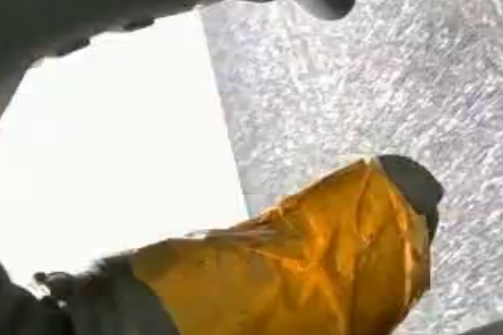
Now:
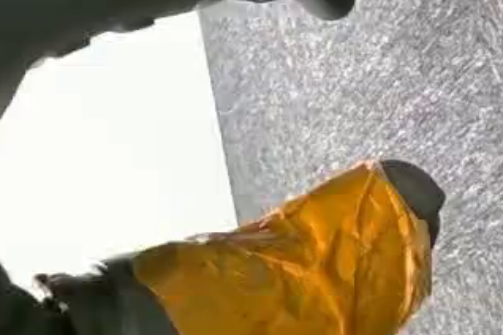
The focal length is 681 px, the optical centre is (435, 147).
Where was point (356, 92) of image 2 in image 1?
[371, 129]
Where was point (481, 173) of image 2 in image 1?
[501, 196]
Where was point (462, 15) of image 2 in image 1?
[470, 42]
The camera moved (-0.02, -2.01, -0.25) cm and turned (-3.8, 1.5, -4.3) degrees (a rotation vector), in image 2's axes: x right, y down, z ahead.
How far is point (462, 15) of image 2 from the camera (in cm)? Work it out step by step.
In image 1: (470, 42)
Lens distortion: small
Without the rotation = (470, 42) rotated by (3.8, -1.5, 4.3) degrees = (462, -2)
Shift in y = -2 - 15 = -17 px
Pixels from centre = -2 - 147 = -149 px
Depth = (focal length * move down - pixels from centre * move ahead) / shift = (681 * (-2.01) - (-149) * (-0.25)) / (-17) = (-1368.81 - 37.25) / (-17) = -1406.06 / (-17) = 82.7 cm
